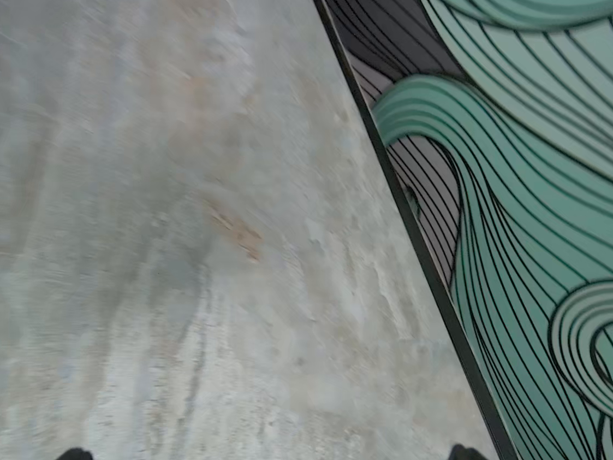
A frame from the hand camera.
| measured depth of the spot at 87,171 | 228 millimeters |
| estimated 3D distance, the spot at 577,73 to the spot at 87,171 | 312 millimeters |
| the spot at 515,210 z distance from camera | 304 millimeters |
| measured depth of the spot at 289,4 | 389 millimeters |
